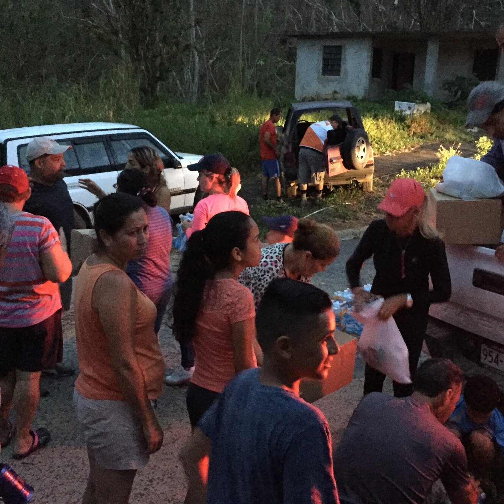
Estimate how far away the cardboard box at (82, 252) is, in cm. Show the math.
Edge pixels: (78, 229), (75, 275)
Physical size ≈ 38.0 cm
Size in pixels = √((78 − 75)² + (275 − 229)²) = 46 px
Focal length ≈ 590 px
Depth = focal length × physical size / size in pixels = 590 × 38.0 / 46 = 487.4 cm
